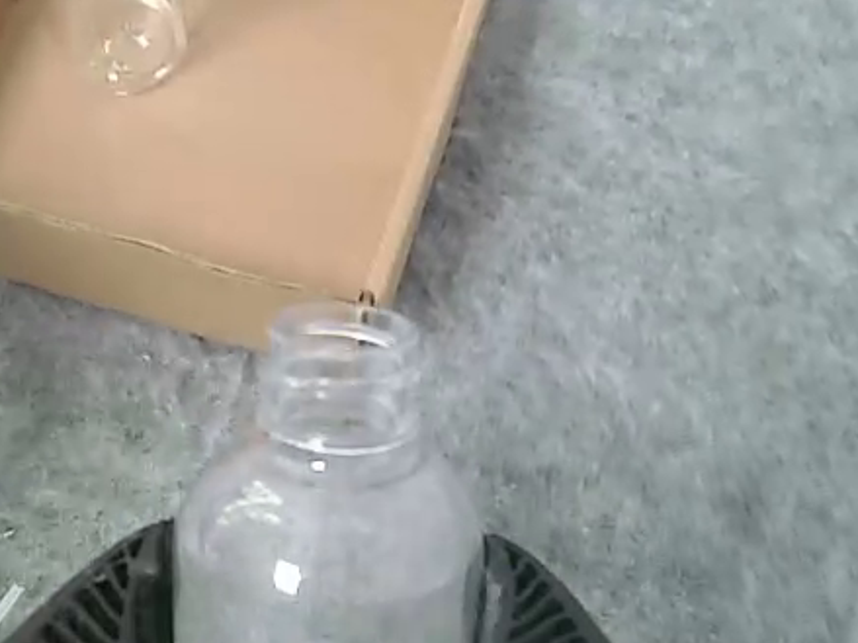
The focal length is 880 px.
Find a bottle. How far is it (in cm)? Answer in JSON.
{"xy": [331, 538], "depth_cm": 12.2}
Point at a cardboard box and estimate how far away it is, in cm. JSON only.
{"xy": [214, 200], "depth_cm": 27.6}
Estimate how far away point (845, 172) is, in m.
0.28
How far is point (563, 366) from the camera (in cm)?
25.6
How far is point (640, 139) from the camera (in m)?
0.29
